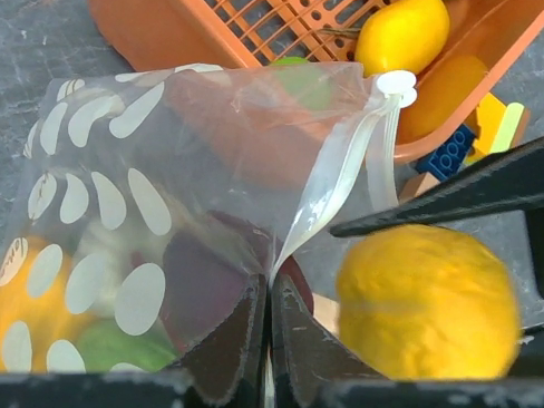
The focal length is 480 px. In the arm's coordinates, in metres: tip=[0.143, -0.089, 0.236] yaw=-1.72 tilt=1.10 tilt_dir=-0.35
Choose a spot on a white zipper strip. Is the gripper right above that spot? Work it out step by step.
White zipper strip: pixel (330, 180)
Spot straight below the gripper: (160, 303)
Error right in the image ≈ 0.007 m
Error up in the image ≈ 0.026 m
Image right, in the arm's axes = (cos(yaw), sin(yaw)) = (cos(-1.72), sin(-1.72)) = (-0.149, -0.989)
Image up, in the arm's axes = (-sin(yaw), cos(yaw)) = (0.989, -0.149)
Move = error right × image right + error up × image up = 0.007 × (-0.149, -0.989) + 0.026 × (0.989, -0.149) = (0.025, -0.011) m
Target = tip + move = (0.143, -0.089) + (0.025, -0.011) = (0.168, -0.100) m
Length of the move = √(0.025² + (-0.011)²) = 0.027 m
Lined up (within 0.02 m)? 0.027 ≥ 0.02, so no
